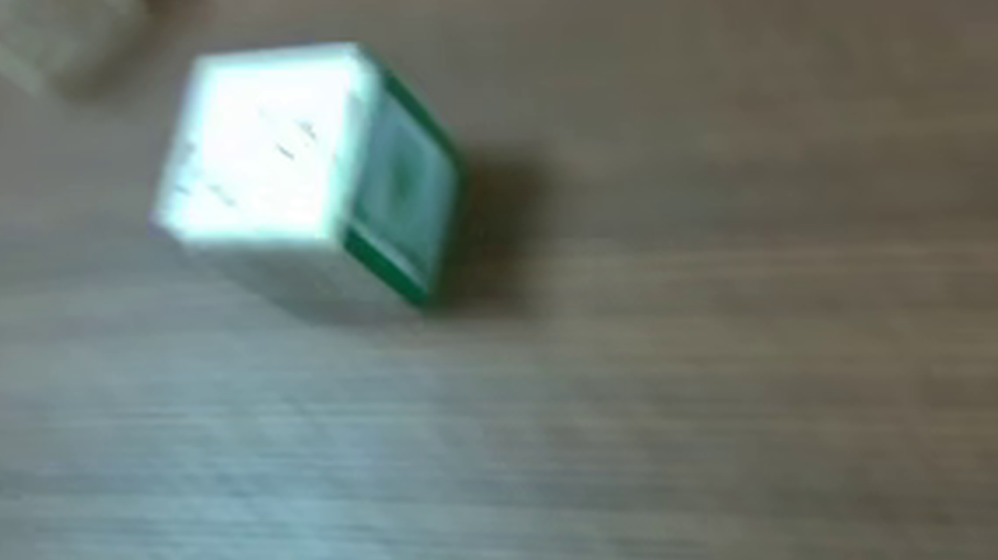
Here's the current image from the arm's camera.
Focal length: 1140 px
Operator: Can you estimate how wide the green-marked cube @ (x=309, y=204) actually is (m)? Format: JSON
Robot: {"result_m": 0.044}
